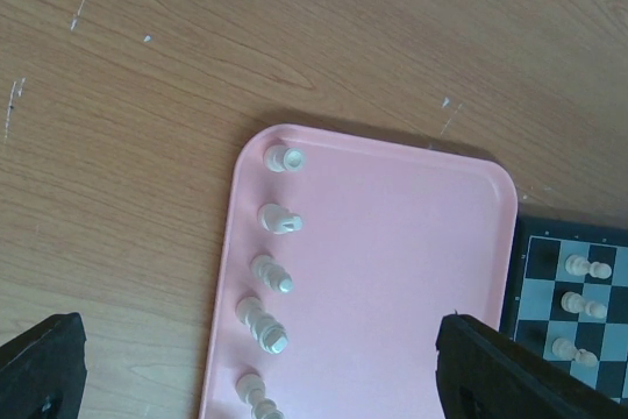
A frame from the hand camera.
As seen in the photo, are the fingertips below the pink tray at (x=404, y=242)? yes
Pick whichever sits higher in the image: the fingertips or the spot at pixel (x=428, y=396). the fingertips
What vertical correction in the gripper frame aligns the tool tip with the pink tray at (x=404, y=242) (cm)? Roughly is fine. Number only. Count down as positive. 11
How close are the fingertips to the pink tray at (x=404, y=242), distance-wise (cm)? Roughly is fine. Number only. 25
